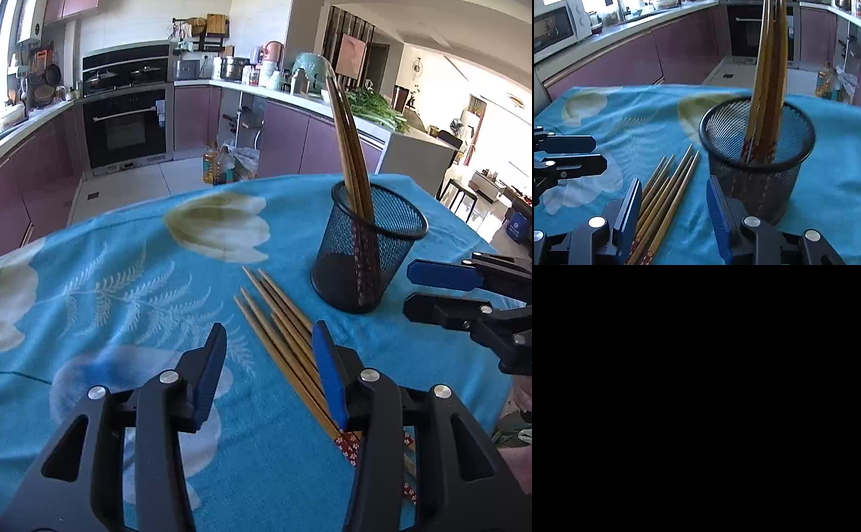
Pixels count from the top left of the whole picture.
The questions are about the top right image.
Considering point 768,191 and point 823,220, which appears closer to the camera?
point 768,191

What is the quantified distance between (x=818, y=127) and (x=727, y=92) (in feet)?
0.537

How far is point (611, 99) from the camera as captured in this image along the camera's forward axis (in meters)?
0.409

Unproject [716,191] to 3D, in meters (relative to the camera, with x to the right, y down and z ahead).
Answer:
(0.010, 0.031, 0.105)

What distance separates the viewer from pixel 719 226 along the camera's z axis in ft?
0.281

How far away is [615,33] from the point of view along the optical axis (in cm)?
85.1

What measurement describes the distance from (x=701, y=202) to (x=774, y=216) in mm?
80

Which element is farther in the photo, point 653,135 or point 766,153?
point 653,135

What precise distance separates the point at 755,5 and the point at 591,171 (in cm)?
239.3

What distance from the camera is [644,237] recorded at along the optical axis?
7.04 inches

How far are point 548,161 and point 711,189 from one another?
0.119m

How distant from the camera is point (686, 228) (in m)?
0.189

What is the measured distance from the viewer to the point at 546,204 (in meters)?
0.214

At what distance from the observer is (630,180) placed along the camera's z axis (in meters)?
0.245

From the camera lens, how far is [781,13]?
6.22 inches

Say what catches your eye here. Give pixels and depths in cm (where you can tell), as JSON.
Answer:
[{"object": "mesh cup", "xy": [756, 166]}, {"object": "loose chopsticks", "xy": [661, 200], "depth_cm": 21.4}]

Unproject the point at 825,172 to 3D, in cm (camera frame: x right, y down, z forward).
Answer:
(15.5, 4.8, 21.3)

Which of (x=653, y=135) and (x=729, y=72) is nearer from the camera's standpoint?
(x=653, y=135)
